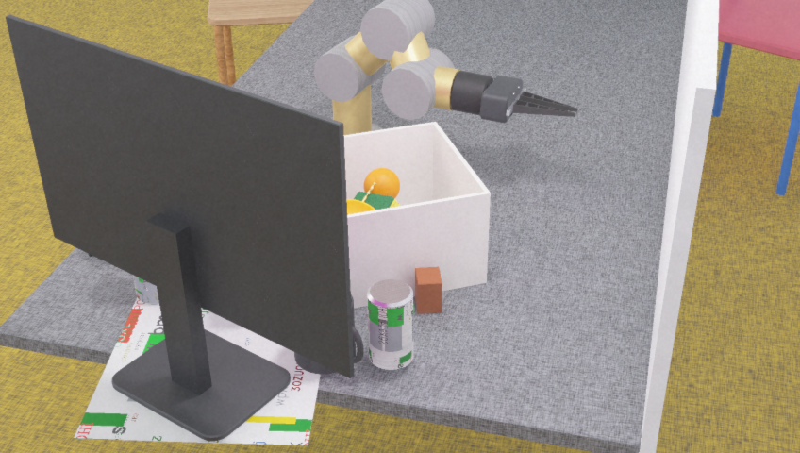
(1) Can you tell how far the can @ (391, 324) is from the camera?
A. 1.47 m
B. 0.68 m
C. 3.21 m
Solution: A
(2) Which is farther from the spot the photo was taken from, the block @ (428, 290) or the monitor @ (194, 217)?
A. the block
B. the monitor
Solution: A
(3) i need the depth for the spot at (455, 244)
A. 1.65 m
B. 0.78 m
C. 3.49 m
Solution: A
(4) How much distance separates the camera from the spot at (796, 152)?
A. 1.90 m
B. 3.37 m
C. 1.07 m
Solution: B
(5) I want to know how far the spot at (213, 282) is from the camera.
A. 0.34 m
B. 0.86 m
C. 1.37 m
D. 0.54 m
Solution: C
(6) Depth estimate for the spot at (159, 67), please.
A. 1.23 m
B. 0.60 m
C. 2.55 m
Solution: A
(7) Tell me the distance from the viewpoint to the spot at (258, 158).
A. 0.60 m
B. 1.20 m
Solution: B
